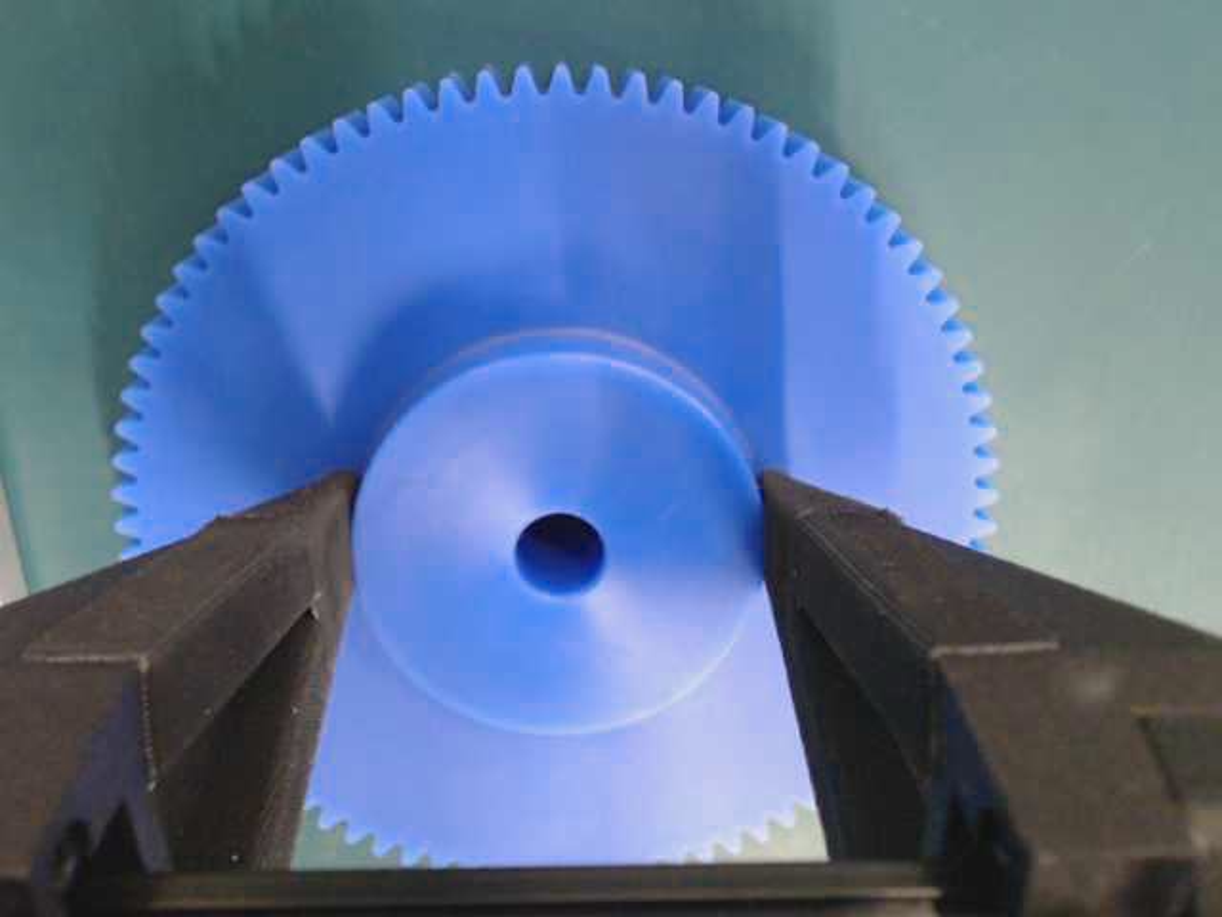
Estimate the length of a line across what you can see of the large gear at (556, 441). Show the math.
Actual span ≈ 12.1 cm
Edges: (335, 127), (810, 801)
Apparent span = √((810 - 335)² + (801 - 127)²) = 825 px
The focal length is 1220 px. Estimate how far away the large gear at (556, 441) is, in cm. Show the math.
Distance = focal length × actual span / apparent span = 1220 × 12.1 / 825 = 17.9 cm
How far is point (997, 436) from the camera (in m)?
0.188
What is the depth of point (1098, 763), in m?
0.087
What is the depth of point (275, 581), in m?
0.135
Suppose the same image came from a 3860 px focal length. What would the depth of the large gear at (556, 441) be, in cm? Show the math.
Distance = focal length × actual span / apparent span = 3860 × 12.1 / 825 = 56.6 cm
